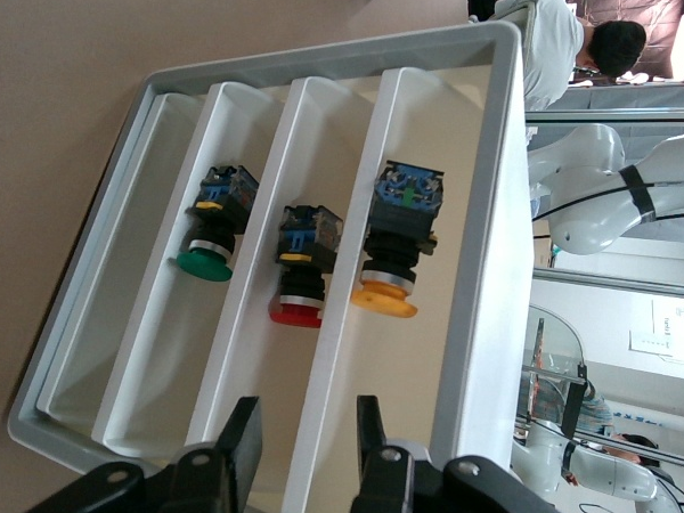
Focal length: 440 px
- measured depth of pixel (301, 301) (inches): 11
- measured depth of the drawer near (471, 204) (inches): 8
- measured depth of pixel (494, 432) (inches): 11
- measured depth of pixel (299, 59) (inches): 11
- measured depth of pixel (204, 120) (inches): 12
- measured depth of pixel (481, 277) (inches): 8
